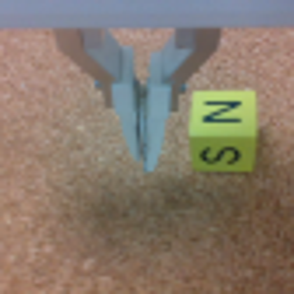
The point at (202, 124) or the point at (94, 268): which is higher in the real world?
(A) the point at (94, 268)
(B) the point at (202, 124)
B
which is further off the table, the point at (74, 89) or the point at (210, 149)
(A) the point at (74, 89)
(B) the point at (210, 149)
B
